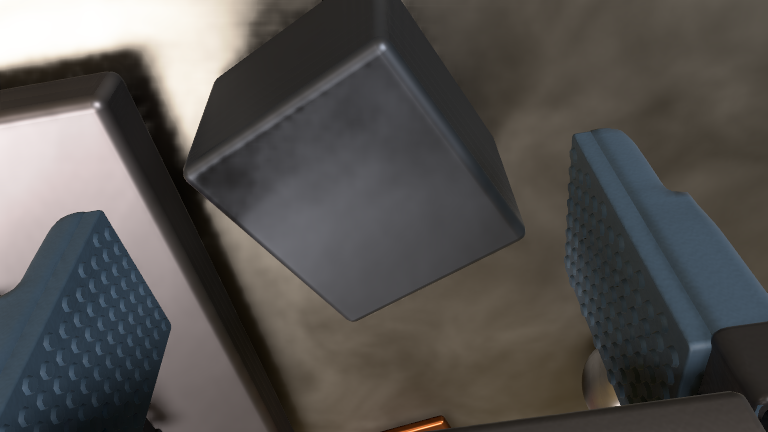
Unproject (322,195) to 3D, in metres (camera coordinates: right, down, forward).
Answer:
(-0.015, -0.005, 0.146)

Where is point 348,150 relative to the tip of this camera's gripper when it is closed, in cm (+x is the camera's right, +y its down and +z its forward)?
(-0.1, -2.0, 0.7)

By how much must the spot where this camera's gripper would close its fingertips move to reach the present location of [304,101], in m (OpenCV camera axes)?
(-0.010, -0.030, -0.001)

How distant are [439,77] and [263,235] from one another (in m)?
0.062

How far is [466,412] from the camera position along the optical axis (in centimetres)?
30.4

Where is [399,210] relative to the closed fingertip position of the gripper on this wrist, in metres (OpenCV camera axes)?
(0.012, -0.007, 0.020)

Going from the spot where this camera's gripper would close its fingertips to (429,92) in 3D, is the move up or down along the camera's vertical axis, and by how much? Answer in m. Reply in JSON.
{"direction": "up", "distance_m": 0.033}

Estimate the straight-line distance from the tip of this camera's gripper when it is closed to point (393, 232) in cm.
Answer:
2.6

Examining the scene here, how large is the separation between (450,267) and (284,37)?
0.254 feet

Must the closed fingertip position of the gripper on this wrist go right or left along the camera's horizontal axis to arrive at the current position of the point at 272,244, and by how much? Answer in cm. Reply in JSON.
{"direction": "left", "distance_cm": 2.2}

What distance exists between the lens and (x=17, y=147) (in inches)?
6.60

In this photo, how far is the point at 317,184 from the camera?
14.4cm

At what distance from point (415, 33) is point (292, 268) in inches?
2.79

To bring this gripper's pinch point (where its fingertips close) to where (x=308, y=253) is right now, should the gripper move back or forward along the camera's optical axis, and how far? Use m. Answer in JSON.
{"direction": "forward", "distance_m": 0.027}

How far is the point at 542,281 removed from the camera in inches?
9.59

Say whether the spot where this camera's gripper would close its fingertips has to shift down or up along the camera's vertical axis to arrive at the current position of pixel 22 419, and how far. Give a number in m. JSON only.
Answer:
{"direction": "down", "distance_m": 0.025}

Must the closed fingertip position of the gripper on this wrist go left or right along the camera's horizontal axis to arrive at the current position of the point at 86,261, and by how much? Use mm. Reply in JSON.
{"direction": "left", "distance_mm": 49}

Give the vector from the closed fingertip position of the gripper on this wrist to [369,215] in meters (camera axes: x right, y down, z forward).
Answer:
(0.004, -0.005, 0.020)

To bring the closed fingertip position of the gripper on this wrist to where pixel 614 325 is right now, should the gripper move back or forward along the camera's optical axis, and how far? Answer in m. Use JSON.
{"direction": "back", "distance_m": 0.023}

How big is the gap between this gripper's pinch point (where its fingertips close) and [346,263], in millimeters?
32
